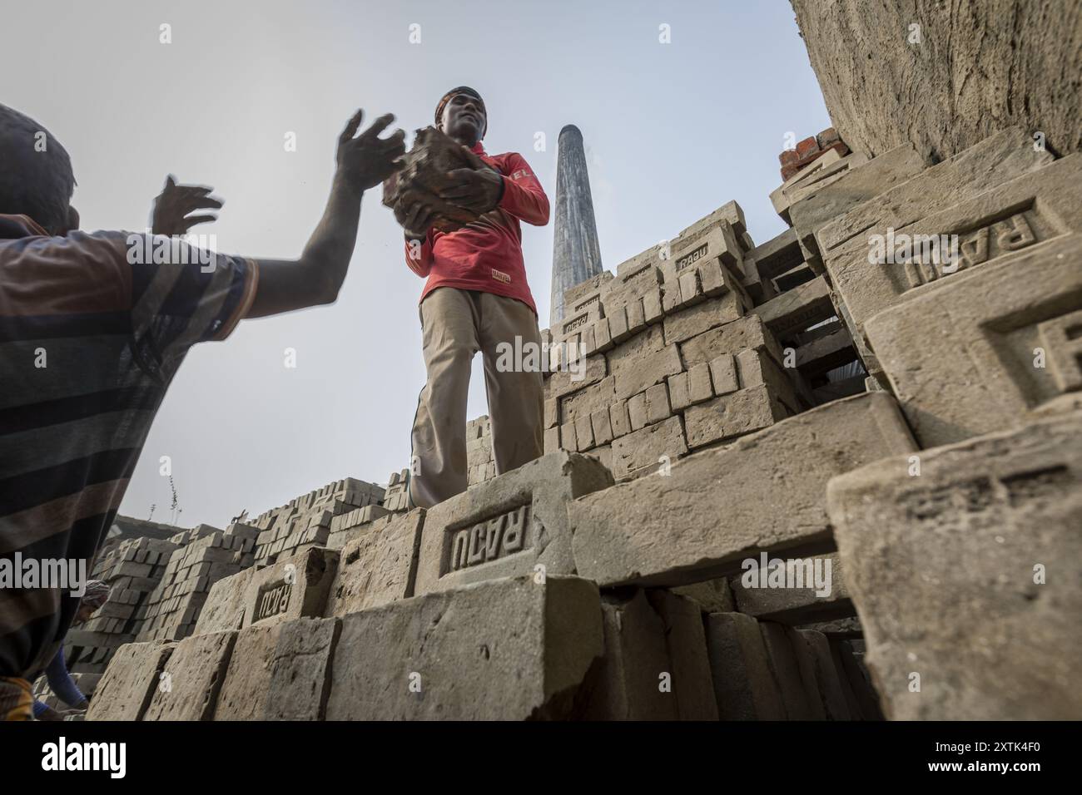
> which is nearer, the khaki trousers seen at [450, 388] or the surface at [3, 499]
The surface at [3, 499].
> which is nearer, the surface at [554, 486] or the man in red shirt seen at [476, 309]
The surface at [554, 486].
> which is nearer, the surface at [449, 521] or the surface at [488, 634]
The surface at [488, 634].
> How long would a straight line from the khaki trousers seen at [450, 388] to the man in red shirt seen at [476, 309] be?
0.42 m.
